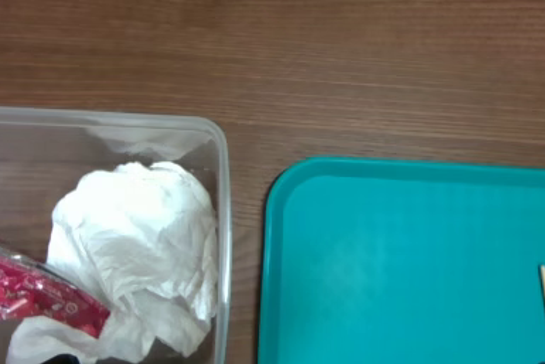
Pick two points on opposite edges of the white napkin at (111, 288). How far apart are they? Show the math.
True size ~ 13.9 cm
Edges: (111, 172), (111, 357)
Apparent size = 357 - 172 = 185 px
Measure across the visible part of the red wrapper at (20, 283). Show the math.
True size ~ 4.6 cm
Edges: (0, 319), (34, 260)
Apparent size = sqrt((34 - 0)**2 + (319 - 260)**2) = 68 px
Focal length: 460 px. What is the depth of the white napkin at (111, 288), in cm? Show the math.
Depth = focal length * true size / apparent size = 460 * 13.9 / 185 = 34.6 cm
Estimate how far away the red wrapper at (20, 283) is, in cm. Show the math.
Depth = focal length * true size / apparent size = 460 * 4.6 / 68 = 31.1 cm
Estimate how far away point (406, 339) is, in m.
0.386
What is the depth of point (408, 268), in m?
0.394
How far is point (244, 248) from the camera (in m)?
0.382
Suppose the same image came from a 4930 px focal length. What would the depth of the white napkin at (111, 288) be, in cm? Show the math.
Depth = focal length * true size / apparent size = 4930 * 13.9 / 185 = 370.4 cm
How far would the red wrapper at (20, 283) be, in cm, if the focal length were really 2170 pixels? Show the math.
Depth = focal length * true size / apparent size = 2170 * 4.6 / 68 = 146.8 cm
